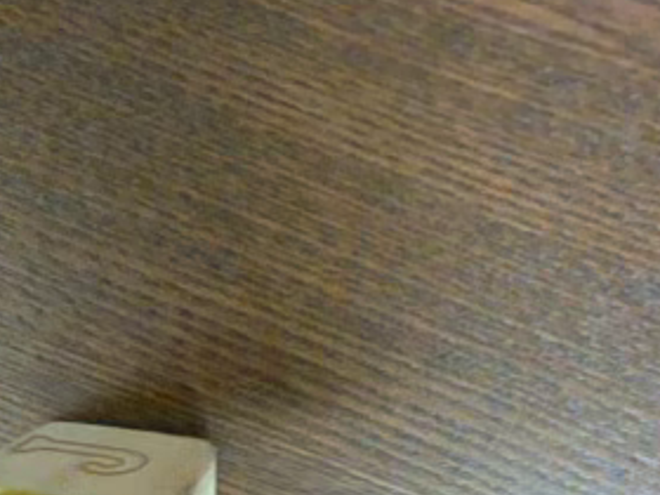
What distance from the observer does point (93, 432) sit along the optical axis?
113 mm

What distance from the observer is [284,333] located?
0.120 metres

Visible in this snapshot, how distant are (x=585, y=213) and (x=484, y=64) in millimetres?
26

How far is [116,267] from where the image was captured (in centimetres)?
11.8

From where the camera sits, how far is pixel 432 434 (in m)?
0.122

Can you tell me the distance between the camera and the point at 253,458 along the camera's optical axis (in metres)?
0.121

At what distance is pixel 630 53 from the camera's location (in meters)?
0.121

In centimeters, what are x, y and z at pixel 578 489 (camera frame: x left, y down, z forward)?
(-3.6, 3.6, 12.4)

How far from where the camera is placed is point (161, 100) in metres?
0.118

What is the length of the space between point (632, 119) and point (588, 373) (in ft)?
0.123

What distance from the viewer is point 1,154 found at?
117mm

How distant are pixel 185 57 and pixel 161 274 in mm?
34

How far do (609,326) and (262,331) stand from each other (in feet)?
0.166

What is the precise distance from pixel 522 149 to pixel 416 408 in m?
0.042

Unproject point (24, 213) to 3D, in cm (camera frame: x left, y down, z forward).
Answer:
(4.9, -0.6, 11.7)

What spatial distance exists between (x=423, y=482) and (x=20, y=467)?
62 millimetres

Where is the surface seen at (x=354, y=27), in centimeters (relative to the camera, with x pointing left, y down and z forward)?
(-0.3, -3.3, 11.9)

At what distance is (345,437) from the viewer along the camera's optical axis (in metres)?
0.122
